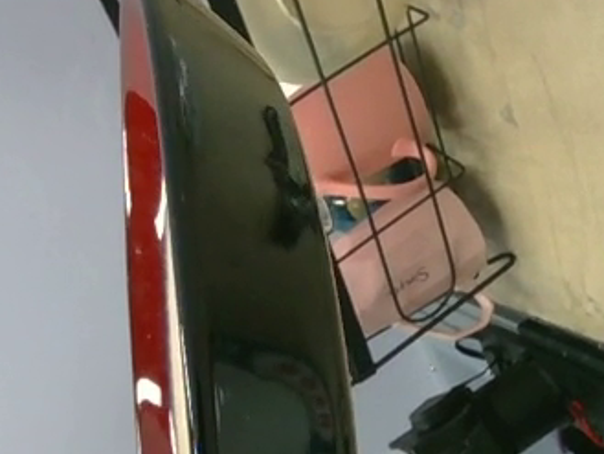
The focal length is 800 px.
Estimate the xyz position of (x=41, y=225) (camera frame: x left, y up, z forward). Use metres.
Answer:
(0.256, 0.001, 0.785)

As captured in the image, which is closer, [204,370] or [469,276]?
[204,370]

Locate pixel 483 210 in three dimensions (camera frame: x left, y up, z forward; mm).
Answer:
(-142, 12, 622)

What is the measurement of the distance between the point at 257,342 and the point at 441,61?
491 millimetres

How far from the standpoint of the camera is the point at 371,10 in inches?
18.30

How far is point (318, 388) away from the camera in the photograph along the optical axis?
0.101 meters

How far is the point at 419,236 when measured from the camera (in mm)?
560

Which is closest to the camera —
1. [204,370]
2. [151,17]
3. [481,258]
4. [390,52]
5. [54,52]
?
[204,370]

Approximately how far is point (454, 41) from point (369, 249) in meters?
0.147

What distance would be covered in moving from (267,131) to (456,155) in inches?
20.35

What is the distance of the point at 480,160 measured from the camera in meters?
0.585

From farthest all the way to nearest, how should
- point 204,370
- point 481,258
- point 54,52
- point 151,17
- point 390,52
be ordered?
point 54,52 > point 481,258 > point 390,52 > point 151,17 > point 204,370

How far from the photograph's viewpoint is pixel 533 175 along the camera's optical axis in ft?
1.738

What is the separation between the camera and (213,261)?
98 mm

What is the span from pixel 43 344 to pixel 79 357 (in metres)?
0.039

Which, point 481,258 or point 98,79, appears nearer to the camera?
point 481,258

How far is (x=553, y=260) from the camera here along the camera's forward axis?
0.567 meters

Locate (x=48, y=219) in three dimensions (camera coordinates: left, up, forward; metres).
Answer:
(0.249, 0.007, 0.788)

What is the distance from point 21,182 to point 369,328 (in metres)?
0.400

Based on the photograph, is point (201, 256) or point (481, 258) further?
point (481, 258)

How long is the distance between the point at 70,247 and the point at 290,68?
0.427 m

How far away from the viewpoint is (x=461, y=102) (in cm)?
56.5

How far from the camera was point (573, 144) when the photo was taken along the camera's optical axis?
472 mm
